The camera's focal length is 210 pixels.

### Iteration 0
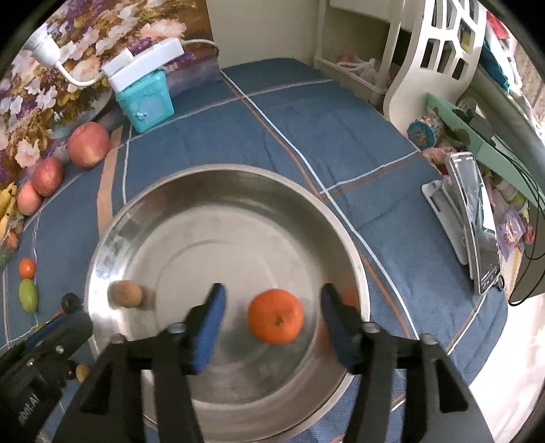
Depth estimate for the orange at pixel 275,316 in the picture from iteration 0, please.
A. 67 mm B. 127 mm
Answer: B

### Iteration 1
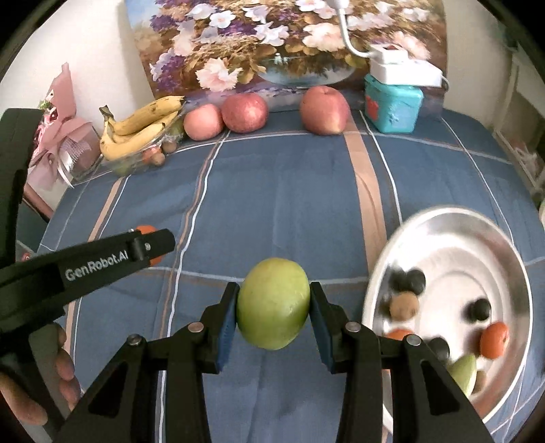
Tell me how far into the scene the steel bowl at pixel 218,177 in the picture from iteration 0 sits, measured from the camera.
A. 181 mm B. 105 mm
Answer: A
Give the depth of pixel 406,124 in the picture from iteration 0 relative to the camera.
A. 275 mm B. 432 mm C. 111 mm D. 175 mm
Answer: A
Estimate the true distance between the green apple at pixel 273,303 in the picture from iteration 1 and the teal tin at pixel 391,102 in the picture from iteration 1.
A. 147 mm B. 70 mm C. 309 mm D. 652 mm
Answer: C
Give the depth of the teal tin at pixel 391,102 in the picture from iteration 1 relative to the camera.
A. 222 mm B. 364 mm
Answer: A
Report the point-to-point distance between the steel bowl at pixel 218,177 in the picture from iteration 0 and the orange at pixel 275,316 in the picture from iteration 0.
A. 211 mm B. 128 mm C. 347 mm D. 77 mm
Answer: B
